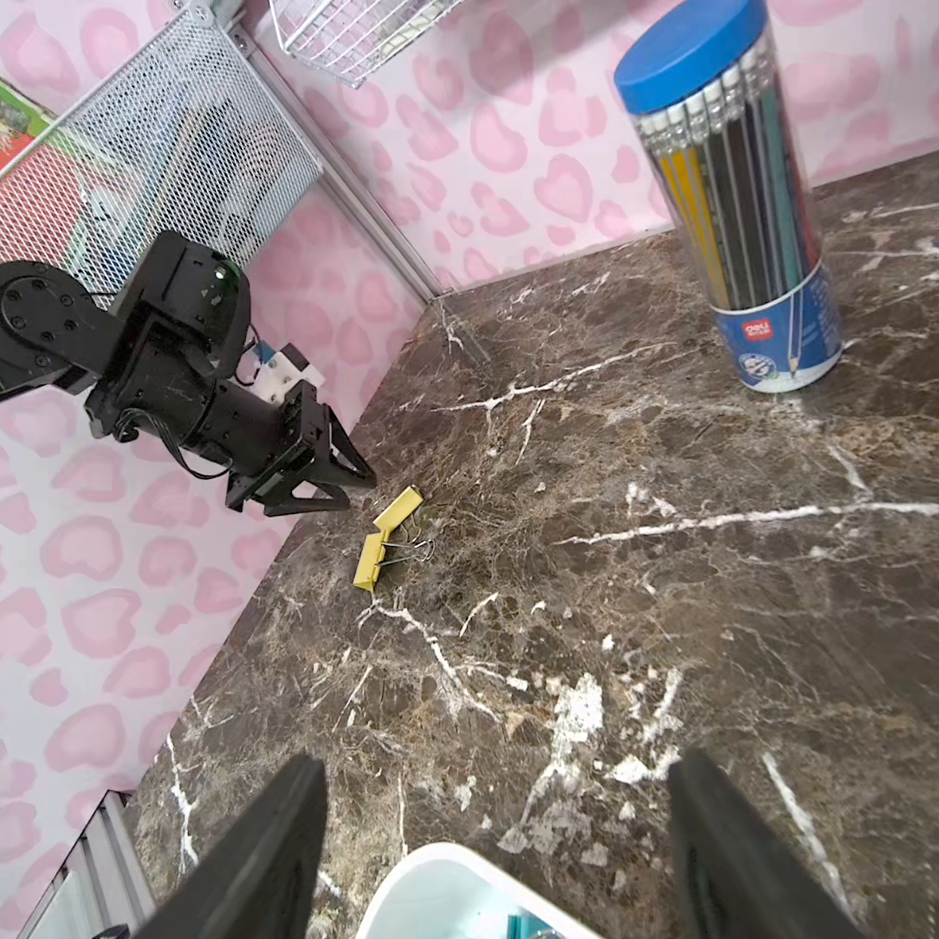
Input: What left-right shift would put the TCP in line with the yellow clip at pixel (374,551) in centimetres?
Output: left by 11.1
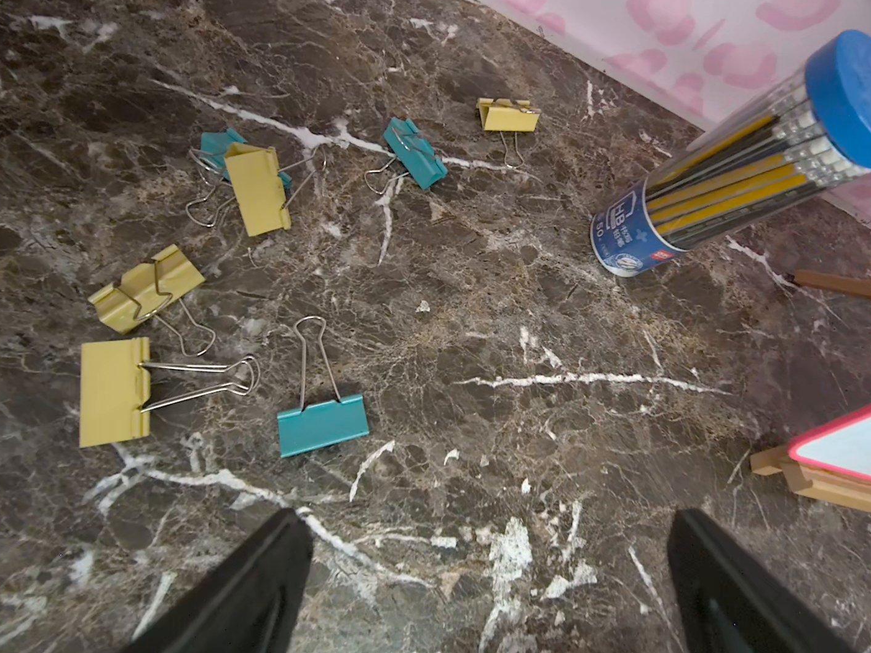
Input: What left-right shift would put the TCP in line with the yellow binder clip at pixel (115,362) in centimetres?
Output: left by 20.0
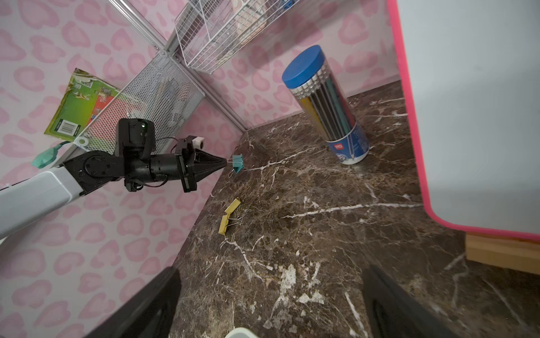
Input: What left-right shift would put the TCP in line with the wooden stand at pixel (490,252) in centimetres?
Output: right by 19.3
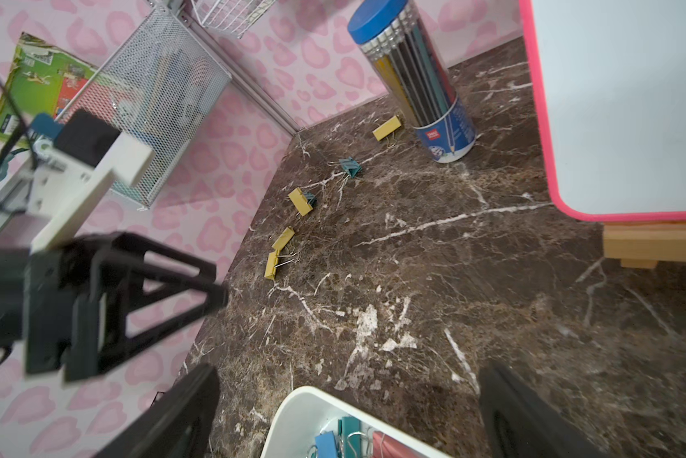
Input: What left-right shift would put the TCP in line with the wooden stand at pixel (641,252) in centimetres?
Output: right by 19.2
